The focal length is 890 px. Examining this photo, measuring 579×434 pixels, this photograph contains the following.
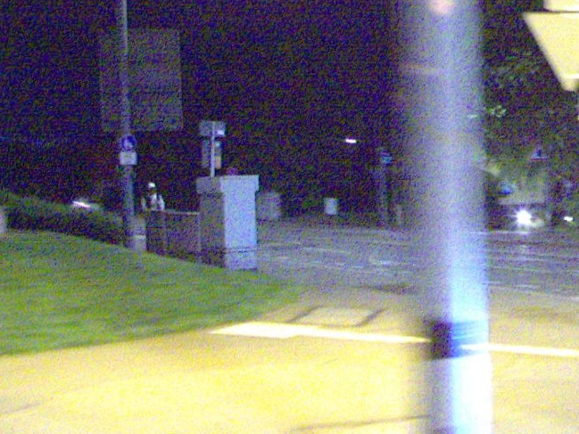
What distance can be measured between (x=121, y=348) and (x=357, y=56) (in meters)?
46.4

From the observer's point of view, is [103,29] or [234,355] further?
[103,29]

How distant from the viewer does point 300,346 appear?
843cm

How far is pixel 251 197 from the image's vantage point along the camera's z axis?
18.7 meters

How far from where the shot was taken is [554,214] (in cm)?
3846

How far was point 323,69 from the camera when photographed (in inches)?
2063

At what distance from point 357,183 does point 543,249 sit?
139 ft

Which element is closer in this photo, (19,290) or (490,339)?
(490,339)

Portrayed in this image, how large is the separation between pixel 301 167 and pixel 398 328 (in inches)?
1611

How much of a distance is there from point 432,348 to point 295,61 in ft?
153

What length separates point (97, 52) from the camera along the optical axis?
24.0 metres

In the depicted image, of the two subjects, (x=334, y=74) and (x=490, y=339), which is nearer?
(x=490, y=339)

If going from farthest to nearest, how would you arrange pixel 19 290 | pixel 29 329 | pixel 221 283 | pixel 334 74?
1. pixel 334 74
2. pixel 221 283
3. pixel 19 290
4. pixel 29 329

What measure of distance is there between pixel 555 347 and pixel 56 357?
464 cm

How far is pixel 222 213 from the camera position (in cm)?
1856

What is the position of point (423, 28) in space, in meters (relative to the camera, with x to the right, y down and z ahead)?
(0.62, -0.83, 4.02)

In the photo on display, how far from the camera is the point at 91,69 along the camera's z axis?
23.8 meters

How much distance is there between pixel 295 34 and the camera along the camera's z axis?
53.9 m

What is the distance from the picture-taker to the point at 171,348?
27.3 ft

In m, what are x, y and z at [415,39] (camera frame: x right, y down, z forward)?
(0.59, -0.80, 4.08)

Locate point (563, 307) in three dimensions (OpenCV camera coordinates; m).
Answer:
(3.62, 1.16, 11.33)

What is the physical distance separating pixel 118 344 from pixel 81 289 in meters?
2.32

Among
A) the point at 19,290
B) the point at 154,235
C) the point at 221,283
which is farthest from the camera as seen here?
the point at 154,235
